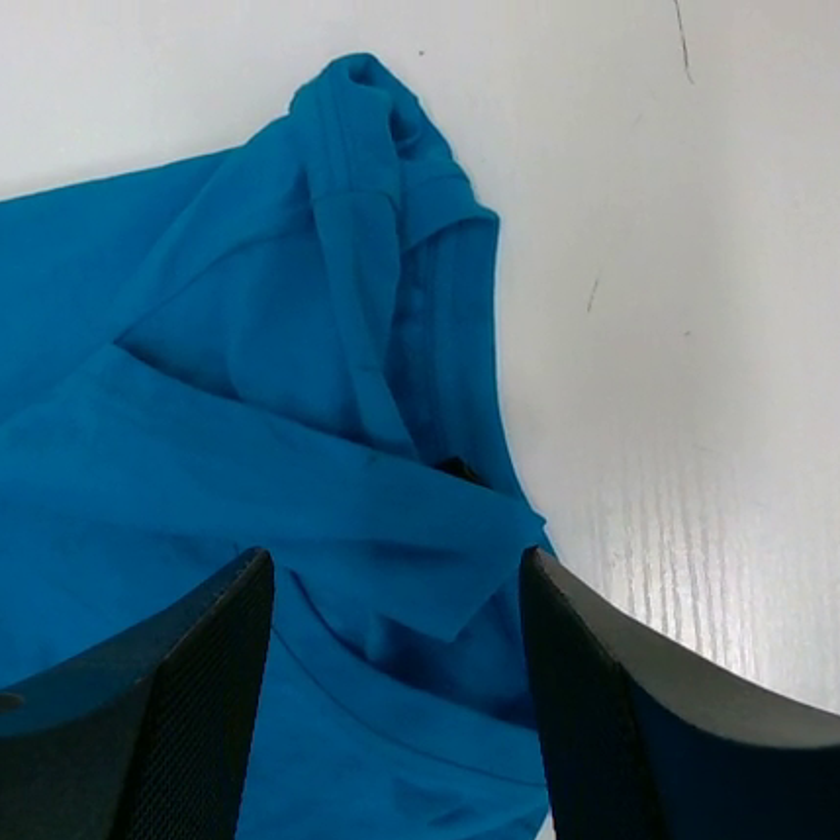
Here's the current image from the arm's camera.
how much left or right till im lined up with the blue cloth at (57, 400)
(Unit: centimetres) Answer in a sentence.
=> The lateral move that lines the hand up with the blue cloth at (57, 400) is 10.5 centimetres left.
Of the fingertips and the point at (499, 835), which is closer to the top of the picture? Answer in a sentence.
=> The fingertips are closer to the top edge than the point at (499, 835).
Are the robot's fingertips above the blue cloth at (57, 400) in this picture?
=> No.
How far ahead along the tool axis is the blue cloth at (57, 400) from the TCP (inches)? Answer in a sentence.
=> Along the tool axis, the blue cloth at (57, 400) sits beyond the tool tip by 3.3 inches.
